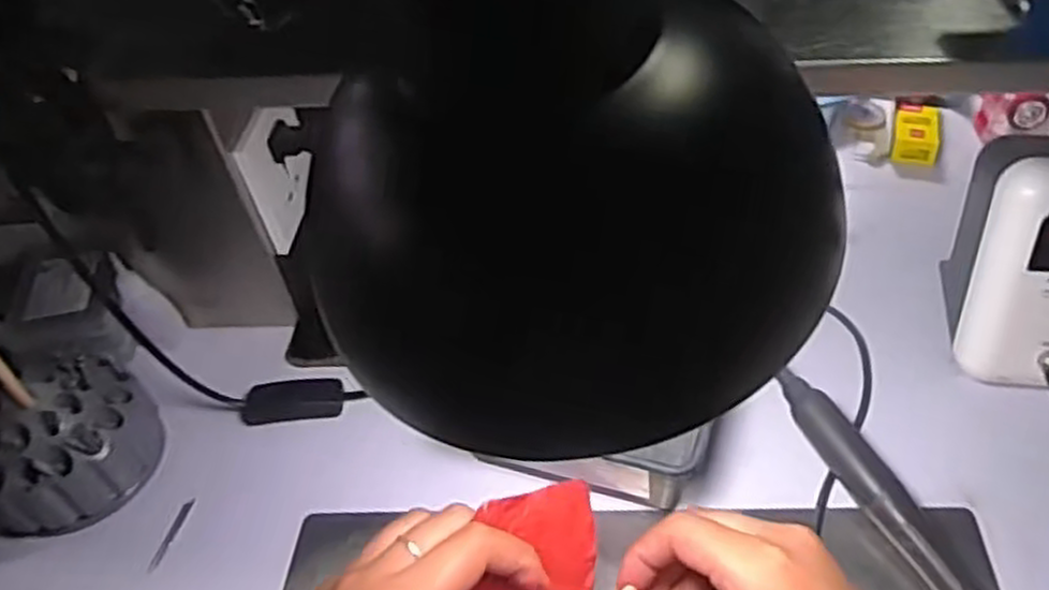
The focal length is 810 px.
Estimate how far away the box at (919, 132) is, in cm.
71.6
